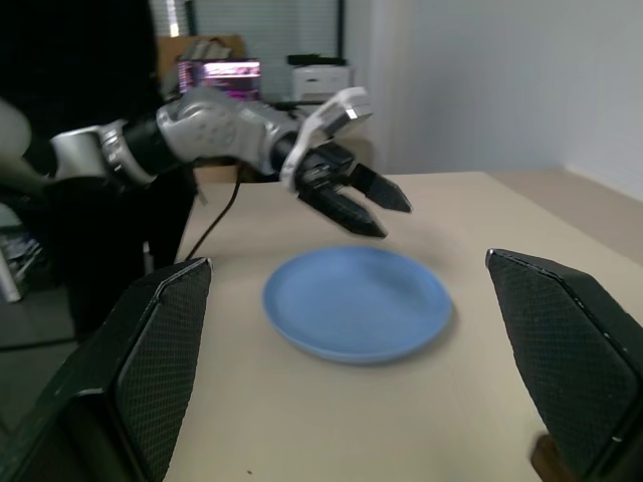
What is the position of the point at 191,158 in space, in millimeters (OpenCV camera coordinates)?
(-131, -86, 409)

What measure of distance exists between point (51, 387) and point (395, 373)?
0.315m

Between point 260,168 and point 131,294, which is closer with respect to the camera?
point 131,294

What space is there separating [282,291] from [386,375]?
144 mm

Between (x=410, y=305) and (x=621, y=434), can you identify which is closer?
(x=621, y=434)

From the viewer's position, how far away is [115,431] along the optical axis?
0.189 feet

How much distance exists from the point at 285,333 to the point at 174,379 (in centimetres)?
29.0

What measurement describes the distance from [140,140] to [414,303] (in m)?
0.323

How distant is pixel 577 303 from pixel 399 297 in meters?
0.360

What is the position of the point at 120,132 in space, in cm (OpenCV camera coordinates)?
(-19.9, -11.1, 39.7)

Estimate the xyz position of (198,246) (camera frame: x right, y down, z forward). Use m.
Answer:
(-0.167, 0.007, 0.556)

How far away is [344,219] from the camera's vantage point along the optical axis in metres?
0.365

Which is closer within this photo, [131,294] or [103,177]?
[131,294]

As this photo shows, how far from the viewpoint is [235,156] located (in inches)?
16.24

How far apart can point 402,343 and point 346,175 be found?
6.96 inches

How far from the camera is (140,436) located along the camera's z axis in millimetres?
61

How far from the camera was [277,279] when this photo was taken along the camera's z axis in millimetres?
434

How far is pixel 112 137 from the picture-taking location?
1.295 ft

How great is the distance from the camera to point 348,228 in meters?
0.368

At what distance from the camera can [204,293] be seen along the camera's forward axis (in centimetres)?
9.4

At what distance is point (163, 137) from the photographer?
1.269 feet
